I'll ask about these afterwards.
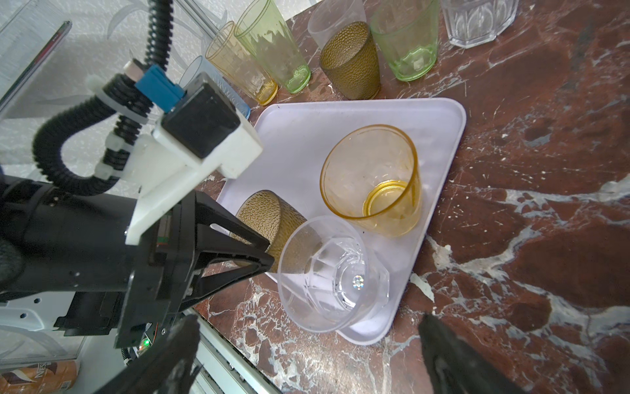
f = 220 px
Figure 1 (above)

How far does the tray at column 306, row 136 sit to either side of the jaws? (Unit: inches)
left by 0.2 in

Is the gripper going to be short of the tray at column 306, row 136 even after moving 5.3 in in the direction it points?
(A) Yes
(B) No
A

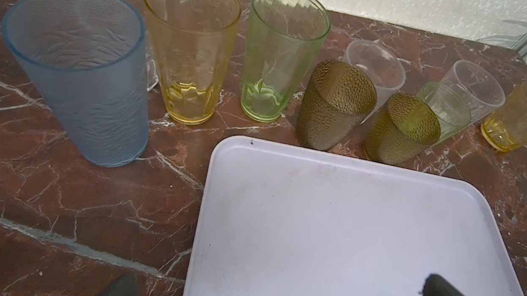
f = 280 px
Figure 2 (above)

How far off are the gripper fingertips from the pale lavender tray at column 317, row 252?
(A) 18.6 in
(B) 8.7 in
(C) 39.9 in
B

